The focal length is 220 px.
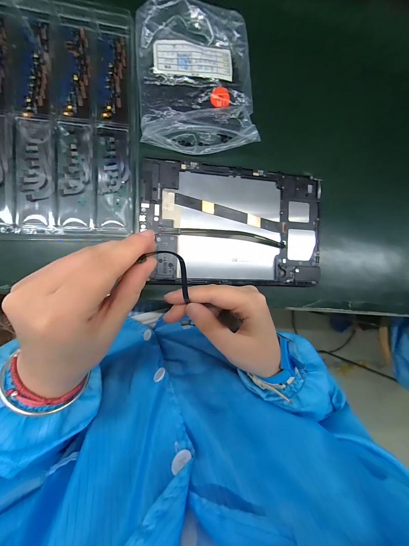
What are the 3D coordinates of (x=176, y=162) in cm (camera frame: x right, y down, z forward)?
(-3.4, -13.5, 27.4)

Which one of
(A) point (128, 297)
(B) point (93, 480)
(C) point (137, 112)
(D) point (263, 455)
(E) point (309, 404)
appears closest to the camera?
(A) point (128, 297)

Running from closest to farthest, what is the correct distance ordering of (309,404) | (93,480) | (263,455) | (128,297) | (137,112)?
(128,297) → (93,480) → (263,455) → (309,404) → (137,112)

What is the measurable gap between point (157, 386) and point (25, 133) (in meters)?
0.330

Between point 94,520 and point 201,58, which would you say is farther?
point 201,58

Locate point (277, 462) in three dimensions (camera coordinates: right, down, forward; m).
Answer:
(0.064, 0.166, 0.196)

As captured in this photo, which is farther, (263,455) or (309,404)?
(309,404)

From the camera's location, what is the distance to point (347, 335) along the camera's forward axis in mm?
1117

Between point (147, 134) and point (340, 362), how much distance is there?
138.9 cm

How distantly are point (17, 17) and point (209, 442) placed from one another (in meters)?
0.500

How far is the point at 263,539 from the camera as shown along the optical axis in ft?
0.460

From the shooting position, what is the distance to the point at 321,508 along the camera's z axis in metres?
0.169

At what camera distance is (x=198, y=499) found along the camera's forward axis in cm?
16.5

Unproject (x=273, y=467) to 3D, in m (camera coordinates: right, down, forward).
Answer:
(0.059, 0.167, 0.192)

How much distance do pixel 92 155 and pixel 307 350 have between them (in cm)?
35.0

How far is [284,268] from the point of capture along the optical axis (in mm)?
298

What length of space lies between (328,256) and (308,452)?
0.245 metres

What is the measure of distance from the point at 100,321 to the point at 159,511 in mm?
140

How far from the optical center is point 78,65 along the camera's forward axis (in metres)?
0.267

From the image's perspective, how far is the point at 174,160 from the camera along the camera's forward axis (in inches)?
10.77

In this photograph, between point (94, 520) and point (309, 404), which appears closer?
point (94, 520)

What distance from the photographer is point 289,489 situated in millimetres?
177

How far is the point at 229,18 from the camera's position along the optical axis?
0.287 metres
